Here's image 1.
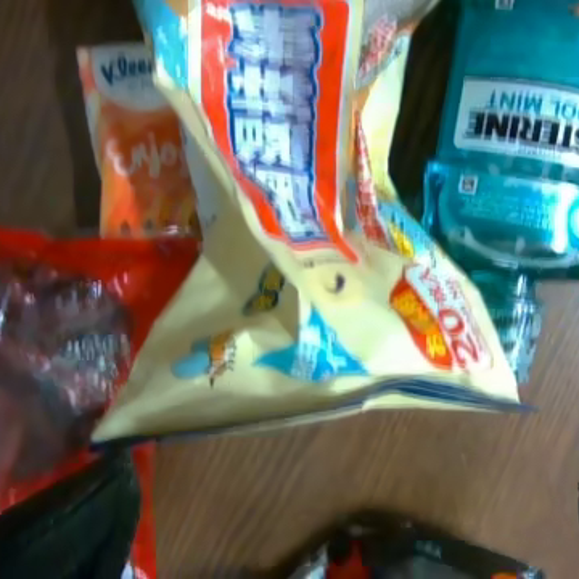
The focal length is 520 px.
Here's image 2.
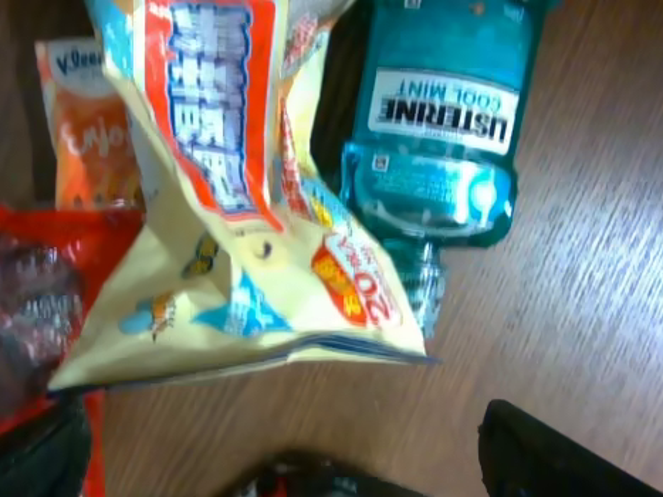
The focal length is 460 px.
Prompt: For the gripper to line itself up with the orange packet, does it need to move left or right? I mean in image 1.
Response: left

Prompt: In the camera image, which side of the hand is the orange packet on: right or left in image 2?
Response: left

